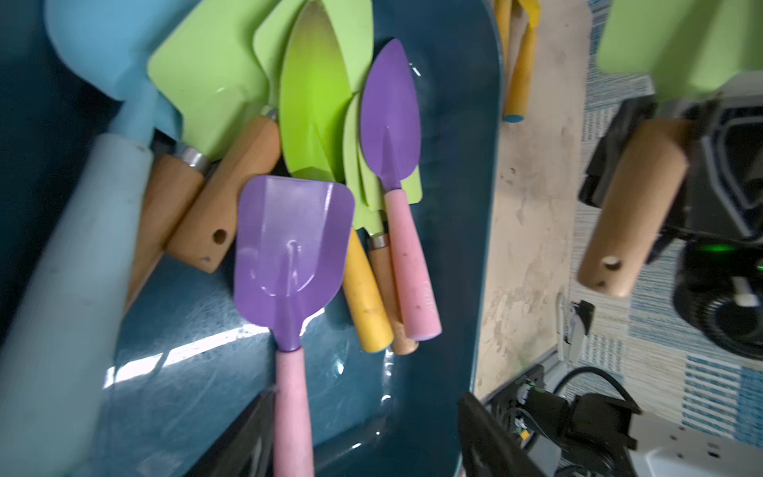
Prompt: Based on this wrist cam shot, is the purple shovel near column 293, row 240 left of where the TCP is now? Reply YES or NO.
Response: YES

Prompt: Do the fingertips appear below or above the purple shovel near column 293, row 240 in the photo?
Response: In the photo, the fingertips are below the purple shovel near column 293, row 240.

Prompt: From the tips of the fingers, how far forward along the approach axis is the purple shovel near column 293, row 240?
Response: The remaining forward travel before the fingers are even with the purple shovel near column 293, row 240 is 7.4 centimeters.

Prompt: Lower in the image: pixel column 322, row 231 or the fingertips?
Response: The fingertips are lower in the image.

